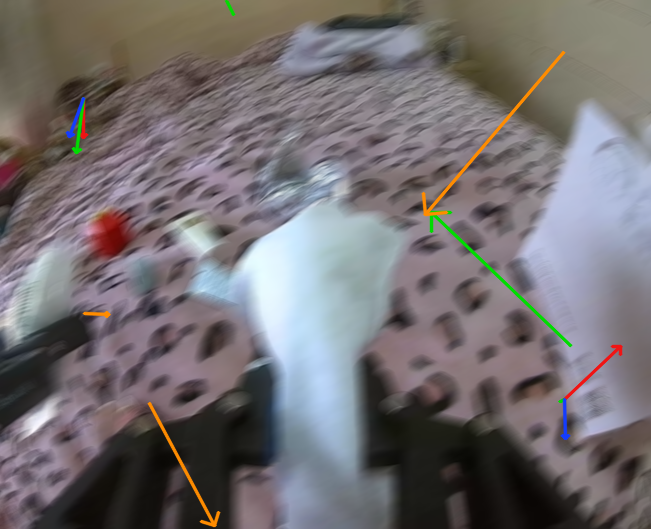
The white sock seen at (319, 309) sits 9.0 centimeters from the camera.
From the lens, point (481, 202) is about 30.9 centimeters away.
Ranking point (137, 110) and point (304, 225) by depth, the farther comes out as point (137, 110).
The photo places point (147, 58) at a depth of 123.8 centimeters.
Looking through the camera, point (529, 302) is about 24.1 centimeters away.
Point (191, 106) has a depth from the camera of 74.7 centimeters.
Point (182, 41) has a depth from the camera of 122.1 centimeters.
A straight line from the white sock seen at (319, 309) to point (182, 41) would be 190.5 centimeters long.
